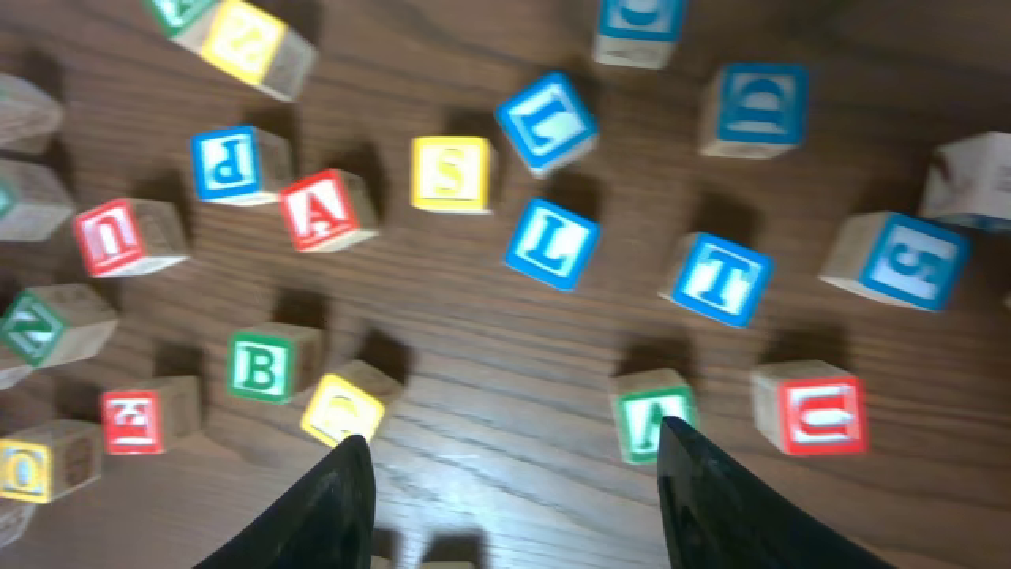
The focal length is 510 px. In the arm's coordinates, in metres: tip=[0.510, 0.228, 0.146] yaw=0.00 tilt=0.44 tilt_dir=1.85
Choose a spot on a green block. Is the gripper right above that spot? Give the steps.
Green block: at (643, 408)
Spot straight below the gripper: (542, 355)
Offset right in the picture: about 0.043 m
Offset up in the picture: about -0.017 m
Picture right, in the arm's axes = (cos(yaw), sin(yaw)) = (cos(0.00), sin(0.00)) = (1.000, 0.000)
Picture up, in the arm's axes = (-sin(yaw), cos(yaw)) = (0.000, 1.000)
Move = offset right * picture right + offset up * picture up = 0.043 * (1.000, 0.000) + (-0.017) * (0.000, 1.000) = (0.043, -0.017) m
Target = tip + move = (0.510, 0.228) + (0.043, -0.017) = (0.553, 0.211) m
Distance to move = sqrt(0.043^2 + (-0.017)^2) = 0.046 m
Lined up (within 0.02 m)? 0.046 >= 0.02, so no
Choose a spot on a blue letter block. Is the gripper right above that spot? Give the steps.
Blue letter block: at (548, 125)
Spot straight below the gripper: (542, 355)
Offset right in the picture: about 0.005 m
Offset up in the picture: about 0.097 m
Picture right, in the arm's axes = (cos(yaw), sin(yaw)) = (cos(0.00), sin(0.00)) = (1.000, 0.000)
Picture up, in the arm's axes = (-sin(yaw), cos(yaw)) = (0.000, 1.000)
Move = offset right * picture right + offset up * picture up = 0.005 * (1.000, 0.000) + 0.097 * (0.000, 1.000) = (0.005, 0.097) m
Target = tip + move = (0.510, 0.228) + (0.005, 0.097) = (0.515, 0.325) m
Distance to move = sqrt(0.005^2 + 0.097^2) = 0.097 m
Lined up (within 0.02 m)? 0.097 >= 0.02, so no
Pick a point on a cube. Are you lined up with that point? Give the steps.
Cube: at (896, 258)
Spot straight below the gripper: (542, 355)
Offset right in the picture: about 0.135 m
Offset up in the picture: about 0.044 m
Picture right, in the arm's axes = (cos(yaw), sin(yaw)) = (cos(0.00), sin(0.00)) = (1.000, 0.000)
Picture up, in the arm's axes = (-sin(yaw), cos(yaw)) = (0.000, 1.000)
Move = offset right * picture right + offset up * picture up = 0.135 * (1.000, 0.000) + 0.044 * (0.000, 1.000) = (0.135, 0.044) m
Target = tip + move = (0.510, 0.228) + (0.135, 0.044) = (0.645, 0.272) m
Distance to move = sqrt(0.135^2 + 0.044^2) = 0.142 m
Lined up (within 0.02 m)? 0.142 >= 0.02, so no
